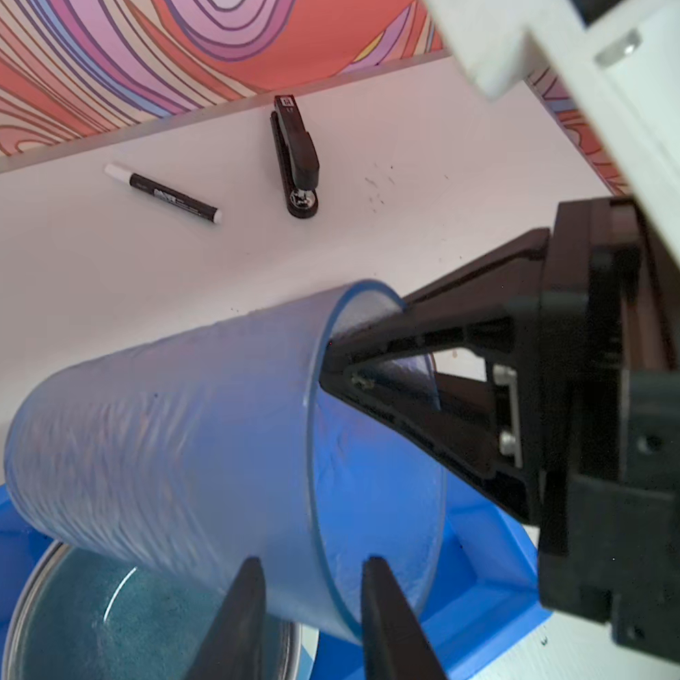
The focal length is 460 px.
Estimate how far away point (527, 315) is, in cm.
10.5
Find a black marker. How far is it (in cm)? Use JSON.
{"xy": [165, 195], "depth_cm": 51.9}
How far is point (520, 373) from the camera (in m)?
0.111
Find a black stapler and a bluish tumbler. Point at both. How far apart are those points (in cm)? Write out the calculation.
Black stapler: at (297, 156), depth ~ 49.8 cm
Bluish tumbler: at (165, 433), depth ~ 13.1 cm
Offset in the image plane ~ 20.0 cm
Depth offset = 49.8 - 13.1 = 36.7 cm
Total distance = sqrt(offset in the image plane**2 + depth offset**2) = sqrt(20.0**2 + 36.7**2) = 41.8 cm
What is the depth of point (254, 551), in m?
0.111
